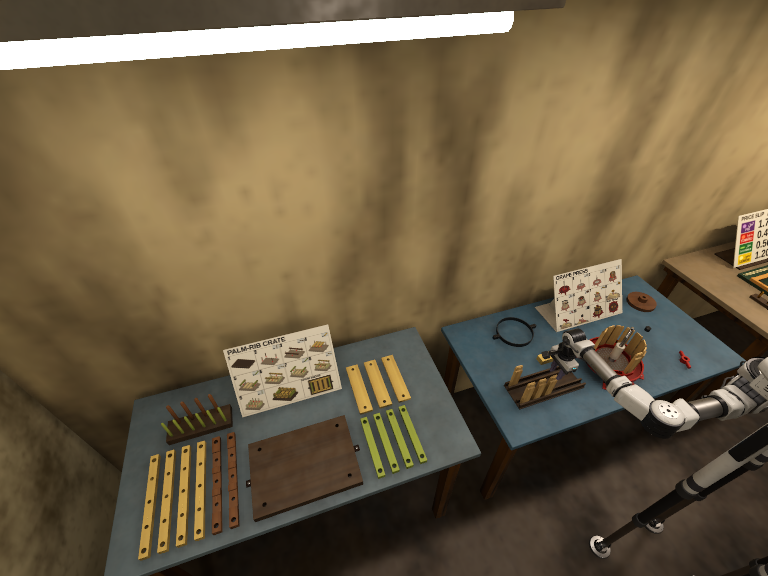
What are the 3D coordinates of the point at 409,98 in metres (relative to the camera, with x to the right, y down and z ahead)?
(0.080, -0.596, 1.187)

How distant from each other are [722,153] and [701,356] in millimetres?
994

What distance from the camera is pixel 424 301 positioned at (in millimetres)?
1846

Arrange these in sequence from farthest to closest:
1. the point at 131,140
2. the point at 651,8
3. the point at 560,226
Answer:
the point at 560,226 > the point at 651,8 > the point at 131,140

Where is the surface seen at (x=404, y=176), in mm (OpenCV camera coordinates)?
(74, -402, 1362)

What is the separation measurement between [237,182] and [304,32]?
0.84 meters

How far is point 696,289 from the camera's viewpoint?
2.14 m

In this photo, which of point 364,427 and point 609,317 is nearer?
point 364,427

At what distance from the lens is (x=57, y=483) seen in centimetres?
149.5

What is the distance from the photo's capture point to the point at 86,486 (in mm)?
1662

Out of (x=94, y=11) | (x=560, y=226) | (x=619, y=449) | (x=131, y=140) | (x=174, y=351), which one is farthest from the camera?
(x=619, y=449)

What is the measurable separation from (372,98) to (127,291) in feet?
3.44

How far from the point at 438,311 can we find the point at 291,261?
829 mm

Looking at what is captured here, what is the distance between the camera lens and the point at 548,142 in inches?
57.77

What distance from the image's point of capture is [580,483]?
6.991 feet

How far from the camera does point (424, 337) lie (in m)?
2.04

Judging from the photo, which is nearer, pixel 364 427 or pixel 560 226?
pixel 364 427

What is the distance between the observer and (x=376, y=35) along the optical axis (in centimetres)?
46.2

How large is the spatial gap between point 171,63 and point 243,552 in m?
2.13

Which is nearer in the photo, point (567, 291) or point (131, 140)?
point (131, 140)

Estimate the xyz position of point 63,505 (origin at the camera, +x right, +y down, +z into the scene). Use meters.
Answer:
(-1.272, 0.864, 1.500)

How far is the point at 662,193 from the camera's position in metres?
1.89

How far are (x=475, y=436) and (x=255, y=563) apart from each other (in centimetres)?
136.4
